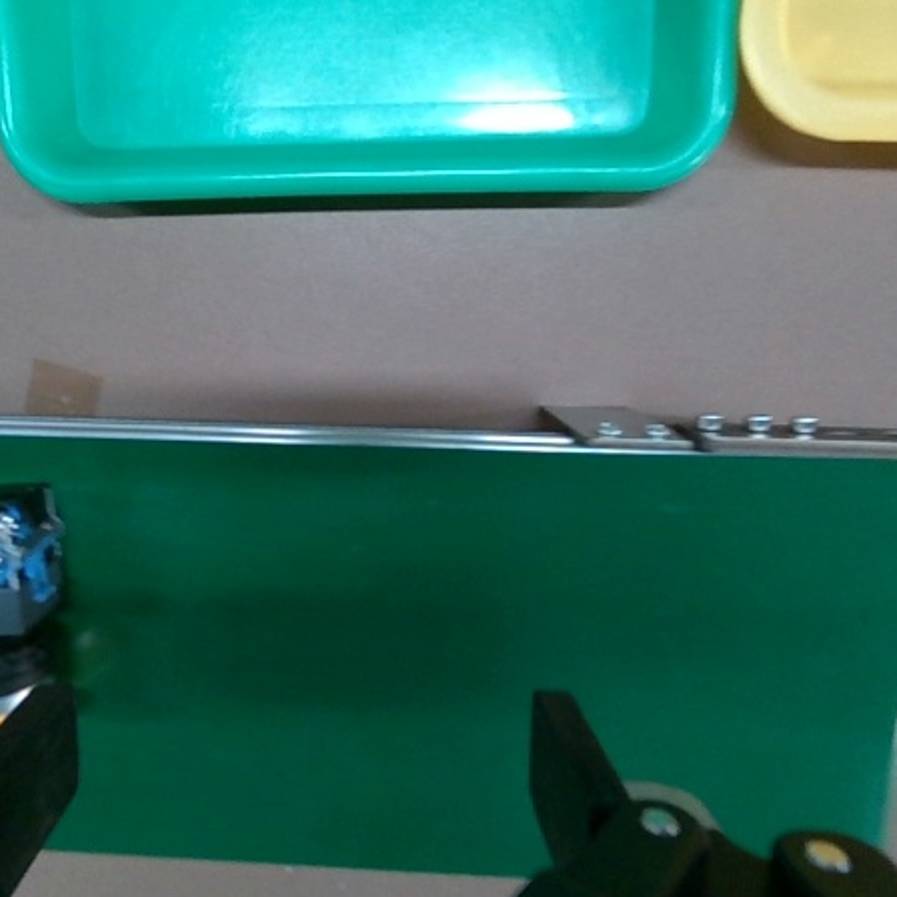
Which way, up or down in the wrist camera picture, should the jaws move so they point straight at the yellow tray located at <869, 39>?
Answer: Up.
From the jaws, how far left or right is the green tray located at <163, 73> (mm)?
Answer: 61 mm left.
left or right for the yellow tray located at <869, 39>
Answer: Right.
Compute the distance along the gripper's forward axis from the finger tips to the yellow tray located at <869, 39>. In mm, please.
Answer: 124 mm.
